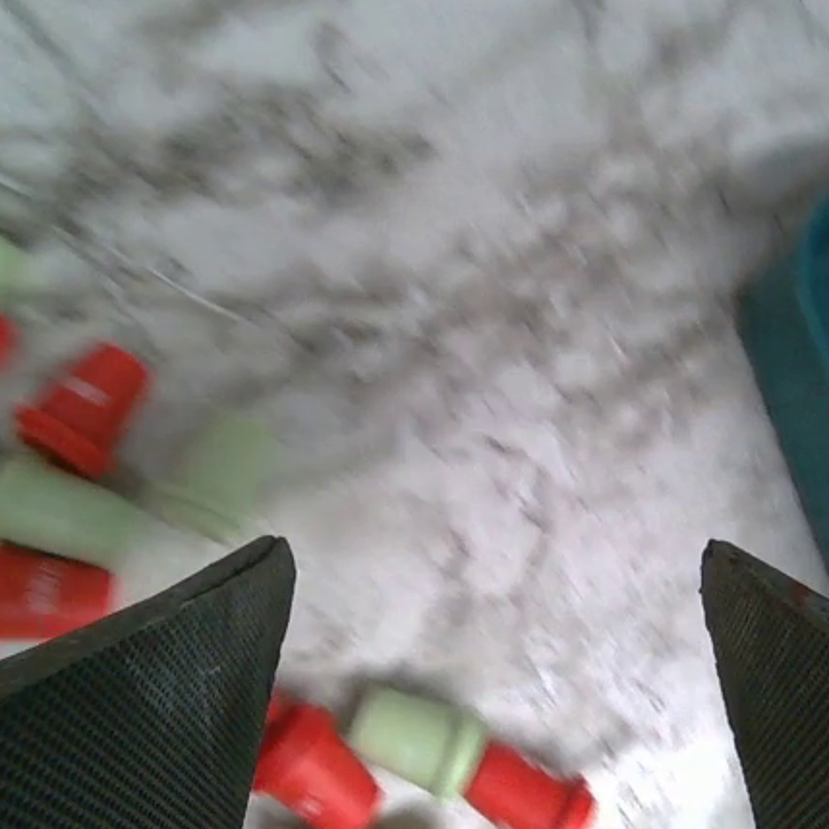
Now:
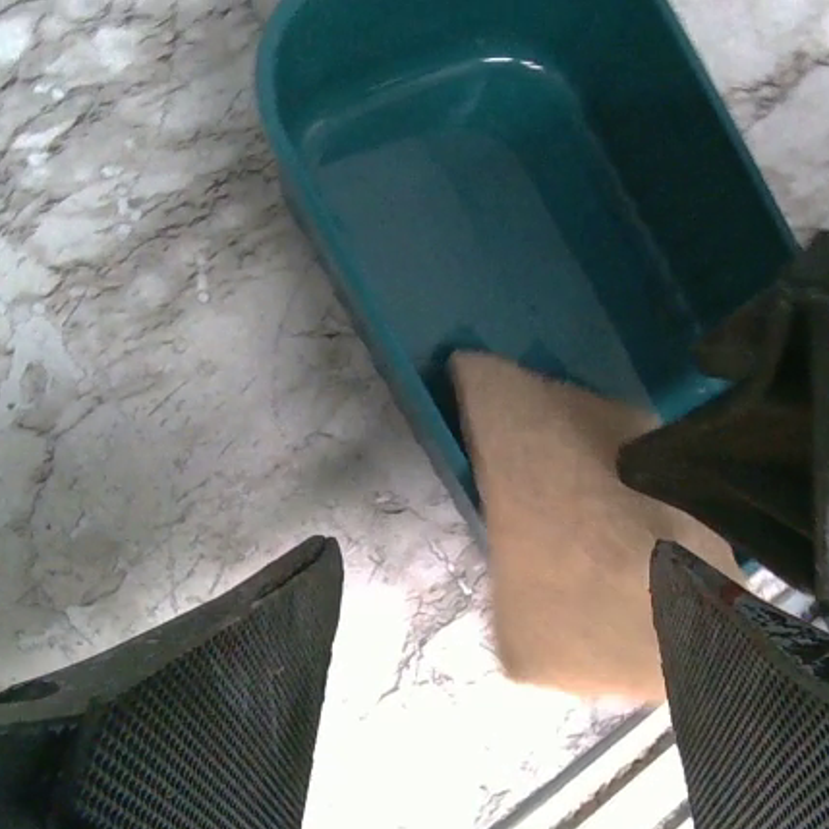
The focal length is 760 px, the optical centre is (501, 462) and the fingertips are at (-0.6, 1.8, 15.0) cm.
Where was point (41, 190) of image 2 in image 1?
[559, 328]
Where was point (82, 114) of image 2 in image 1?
[593, 272]
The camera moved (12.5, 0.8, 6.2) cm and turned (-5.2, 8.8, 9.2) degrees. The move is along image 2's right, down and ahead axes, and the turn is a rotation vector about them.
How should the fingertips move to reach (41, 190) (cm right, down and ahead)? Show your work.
Match in image 1: (559, 328)
Lens distortion: small
With the camera's turn undone = (559, 328) rotated by (5.2, -8.8, -9.2) degrees = (414, 257)
Parallax in x = 414 - 41 = 373 px
Pixels from centre = 414 - 501 = -87 px
Depth = (focal length * move right - pixels from centre * move ahead) / parallax = (760 * 12.5 - (-87) * 6.2) / 373 = (9500 - (-539.4)) / 373 = 10039.4 / 373 = 26.9 cm
Right of the camera ≈ -16.6 cm
Down from the camera ≈ -9.8 cm
From the fingertips = (right, down, depth) - fingertips = (-16.6, -9.8, 26.9) - (-0.6, 1.8, 15.0) = (-16.0, -11.6, 11.9) cm
If I closed now, would that point be between the fingertips? no
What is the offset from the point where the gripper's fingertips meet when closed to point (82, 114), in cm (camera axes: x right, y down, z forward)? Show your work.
Match in image 1: (593, 272)
Lens distortion: small
With the camera's turn undone = (593, 272) rotated by (5.2, -8.8, -9.2) degrees = (439, 195)
Parallax in x = 439 - 82 = 357 px
Pixels from centre = 439 - 501 = -62 px
Depth = (focal length * move right - pixels from centre * move ahead) / parallax = (760 * 12.5 - (-62) * 6.2) / 357 = (9500 - (-384.4)) / 357 = 9884.4 / 357 = 27.7 cm
Right of the camera ≈ -15.5 cm
Down from the camera ≈ -12.9 cm
From the fingertips = (right, down, depth) - fingertips = (-15.5, -12.9, 27.7) - (-0.6, 1.8, 15.0) = (-14.9, -14.7, 12.7) cm
If I closed now, would that point be between the fingertips? no
